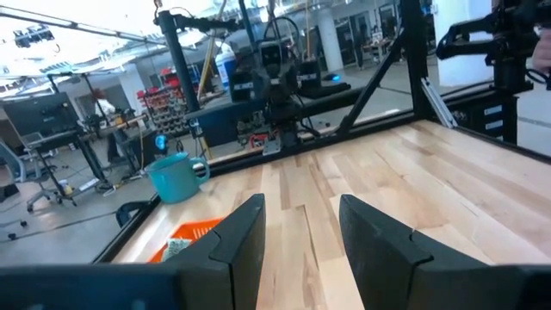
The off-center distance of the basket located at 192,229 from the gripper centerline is 12.9 centimeters to the left.
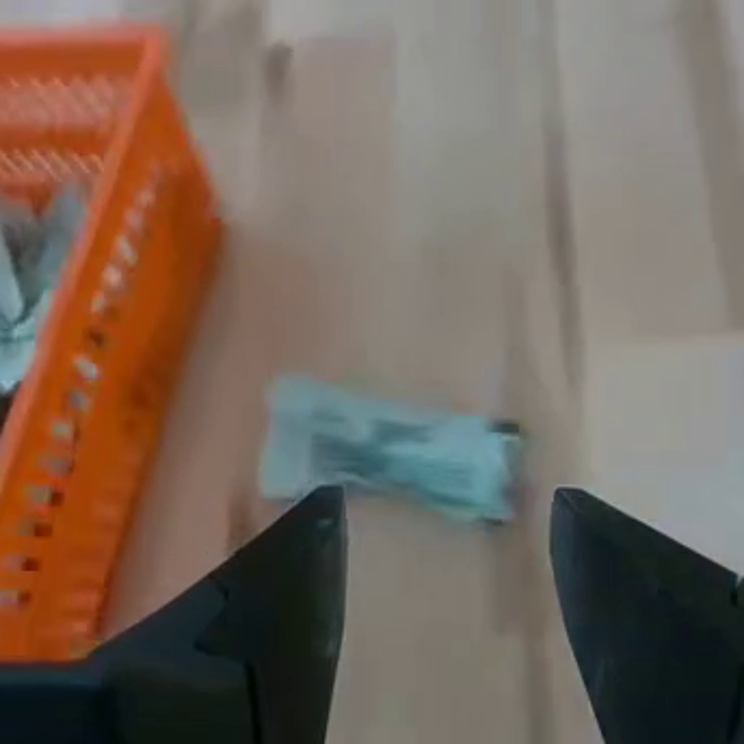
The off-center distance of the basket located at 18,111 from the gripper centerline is 10.9 centimeters to the left.
